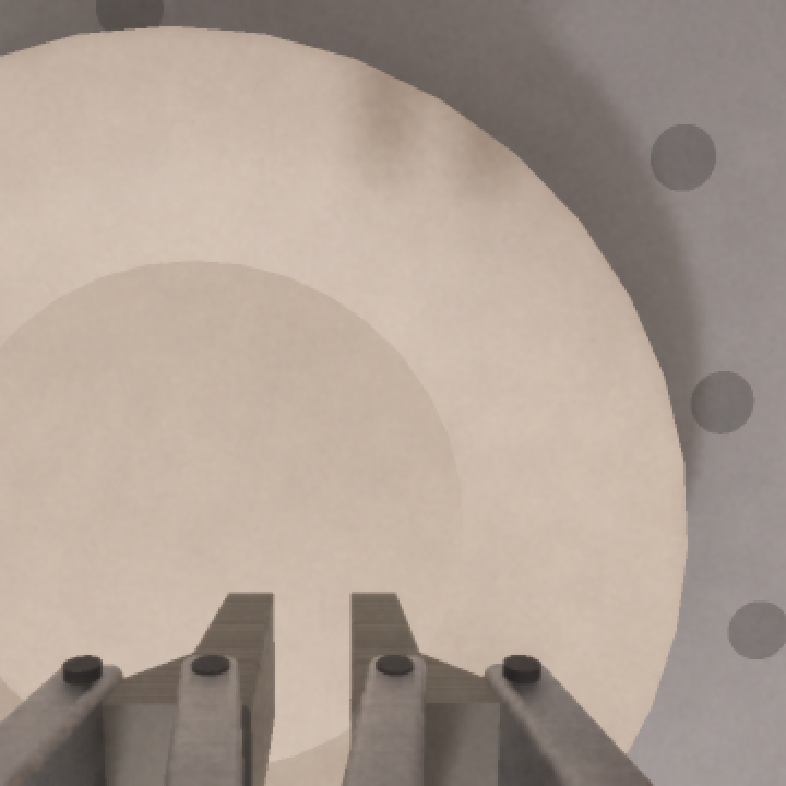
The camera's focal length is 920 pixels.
<question>State the gripper-frame displacement from the fingertips to the plate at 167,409. Round it.</question>
<answer>Left 4 cm, up 3 cm, forward 8 cm</answer>
<question>What about the spot at 466,234, within 20 cm of the jaw tips?</question>
<answer>Yes</answer>
<question>What direction, left or right, puts the gripper in line with the spot at 411,112?</question>
<answer>Right</answer>
<question>What's the camera depth reading for the spot at 411,112? Round it.</question>
<answer>Around 19 cm</answer>
<question>In the image seen by the wrist camera, must the arm shift upward or downward to aim at the spot at 411,112?</question>
<answer>Up</answer>
